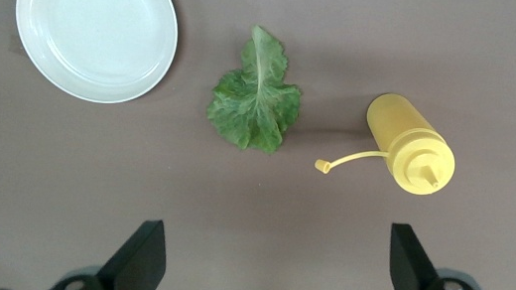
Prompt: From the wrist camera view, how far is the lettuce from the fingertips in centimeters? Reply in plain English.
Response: The gap from the gripper tips to the lettuce is around 35.4 centimetres.

